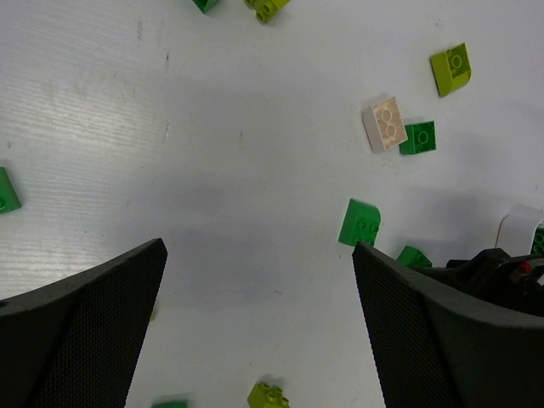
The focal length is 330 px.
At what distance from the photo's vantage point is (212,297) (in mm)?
307

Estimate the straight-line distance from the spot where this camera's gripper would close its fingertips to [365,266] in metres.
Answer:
0.05

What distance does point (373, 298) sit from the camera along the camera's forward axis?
12.1 cm

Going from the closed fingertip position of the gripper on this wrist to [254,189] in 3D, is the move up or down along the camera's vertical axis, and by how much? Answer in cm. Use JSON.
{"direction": "up", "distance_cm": 3.3}

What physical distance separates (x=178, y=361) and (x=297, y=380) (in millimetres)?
131

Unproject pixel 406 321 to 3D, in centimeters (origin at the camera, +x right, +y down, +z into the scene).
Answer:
(3.8, 3.2, 9.2)

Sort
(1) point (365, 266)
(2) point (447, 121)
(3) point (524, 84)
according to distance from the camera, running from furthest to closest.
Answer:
(3) point (524, 84) → (2) point (447, 121) → (1) point (365, 266)

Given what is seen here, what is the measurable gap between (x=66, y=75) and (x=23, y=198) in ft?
0.32

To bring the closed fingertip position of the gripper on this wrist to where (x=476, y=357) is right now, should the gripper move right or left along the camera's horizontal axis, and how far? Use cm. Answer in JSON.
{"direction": "right", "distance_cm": 4.4}

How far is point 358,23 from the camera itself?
0.33m

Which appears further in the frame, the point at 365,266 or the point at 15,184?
the point at 15,184

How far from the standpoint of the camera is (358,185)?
0.35 metres

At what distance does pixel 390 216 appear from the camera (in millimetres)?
372

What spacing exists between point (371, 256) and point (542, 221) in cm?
41.3

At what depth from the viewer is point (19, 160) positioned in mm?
240

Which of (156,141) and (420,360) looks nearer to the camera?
(420,360)

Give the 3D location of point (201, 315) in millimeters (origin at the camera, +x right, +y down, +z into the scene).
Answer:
(-63, 101, 305)

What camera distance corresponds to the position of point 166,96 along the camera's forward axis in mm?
271

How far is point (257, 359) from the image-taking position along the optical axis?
0.33m

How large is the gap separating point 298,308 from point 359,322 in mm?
82

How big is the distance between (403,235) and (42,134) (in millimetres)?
360

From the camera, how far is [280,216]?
1.056 feet

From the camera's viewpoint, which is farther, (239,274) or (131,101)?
(239,274)

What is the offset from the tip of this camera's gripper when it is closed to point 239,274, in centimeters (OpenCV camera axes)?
(-2.4, 4.6, 16.4)

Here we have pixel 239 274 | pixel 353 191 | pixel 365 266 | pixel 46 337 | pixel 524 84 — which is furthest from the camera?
pixel 524 84

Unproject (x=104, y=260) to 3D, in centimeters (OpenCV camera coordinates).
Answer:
(-13.5, 4.4, 26.9)

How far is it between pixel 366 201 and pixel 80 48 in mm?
292
